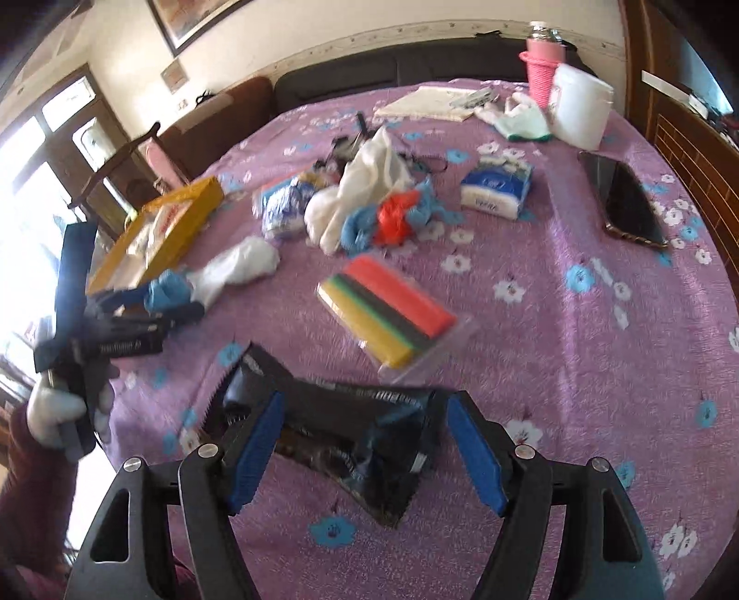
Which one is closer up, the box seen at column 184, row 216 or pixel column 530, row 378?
pixel column 530, row 378
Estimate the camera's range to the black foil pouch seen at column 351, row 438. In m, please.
0.111
